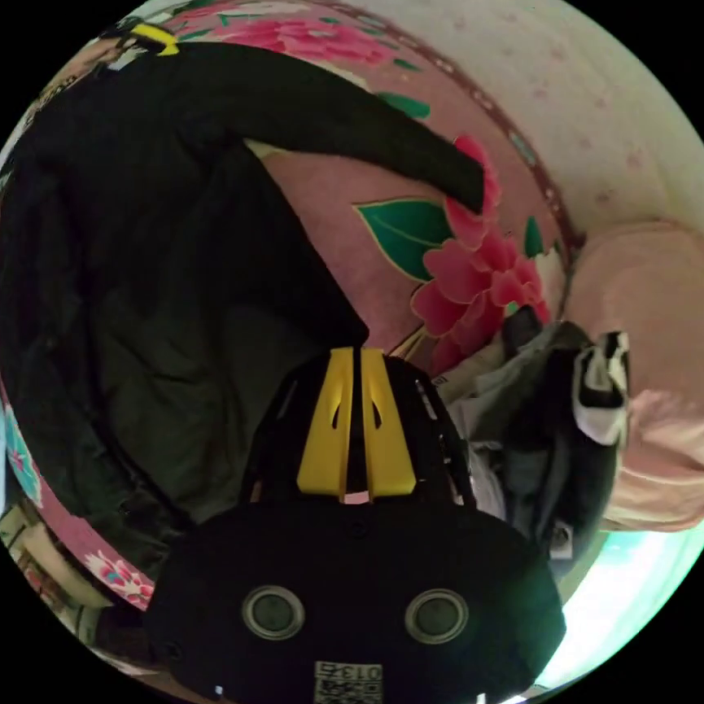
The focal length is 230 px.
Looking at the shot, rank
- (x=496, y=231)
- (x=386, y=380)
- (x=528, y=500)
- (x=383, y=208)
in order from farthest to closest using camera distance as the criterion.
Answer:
(x=496, y=231) > (x=383, y=208) > (x=528, y=500) > (x=386, y=380)

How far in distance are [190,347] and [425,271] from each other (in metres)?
0.400

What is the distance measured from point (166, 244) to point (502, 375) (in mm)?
486

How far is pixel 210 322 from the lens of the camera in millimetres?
248

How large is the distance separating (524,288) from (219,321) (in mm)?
758

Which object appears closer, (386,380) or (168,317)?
(386,380)

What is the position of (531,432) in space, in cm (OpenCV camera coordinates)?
(19.2, 8.6, 19.0)

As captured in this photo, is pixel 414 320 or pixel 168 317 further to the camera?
pixel 414 320

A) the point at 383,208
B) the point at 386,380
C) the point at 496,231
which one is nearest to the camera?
the point at 386,380

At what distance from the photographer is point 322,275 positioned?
30.9 cm

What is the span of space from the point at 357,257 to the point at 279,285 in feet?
0.457

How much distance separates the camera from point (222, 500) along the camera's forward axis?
0.238 meters

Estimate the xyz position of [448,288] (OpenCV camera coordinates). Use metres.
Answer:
(0.193, -0.128, 0.426)

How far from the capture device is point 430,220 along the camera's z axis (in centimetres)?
41.1

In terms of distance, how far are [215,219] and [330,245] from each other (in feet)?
0.568

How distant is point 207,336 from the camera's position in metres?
0.246

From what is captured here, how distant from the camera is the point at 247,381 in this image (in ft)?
0.879

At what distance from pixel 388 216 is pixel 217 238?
289mm

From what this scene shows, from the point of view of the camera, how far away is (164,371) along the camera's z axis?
220 mm

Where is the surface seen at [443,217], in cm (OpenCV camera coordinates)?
(20.0, -29.3, 42.6)

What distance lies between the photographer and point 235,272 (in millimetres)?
258

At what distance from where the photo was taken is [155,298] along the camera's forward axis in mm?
212

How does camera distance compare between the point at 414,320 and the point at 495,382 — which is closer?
the point at 495,382
